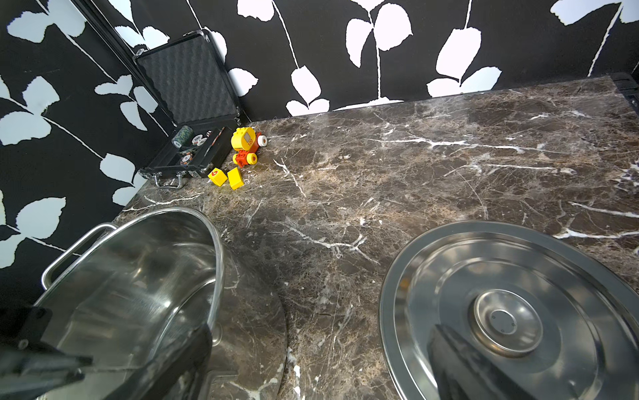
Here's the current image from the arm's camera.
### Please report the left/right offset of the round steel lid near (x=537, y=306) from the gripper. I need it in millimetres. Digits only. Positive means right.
233

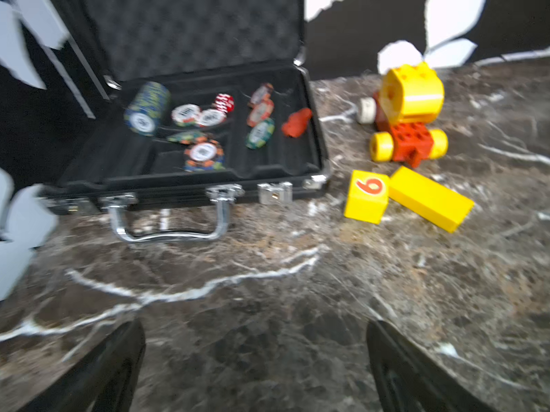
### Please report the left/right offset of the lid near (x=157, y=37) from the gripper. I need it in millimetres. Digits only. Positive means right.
-131

